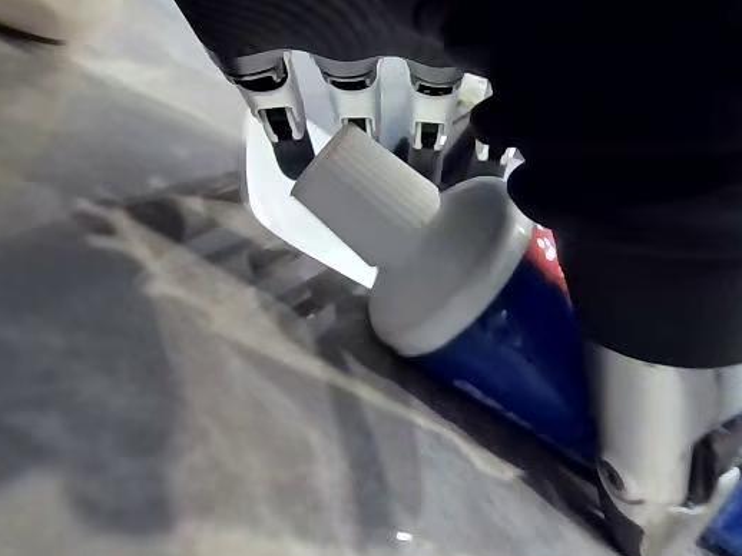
teleop here, will the white ribbed cap near 367,197 fit between the pads at 0.043 m open?
yes
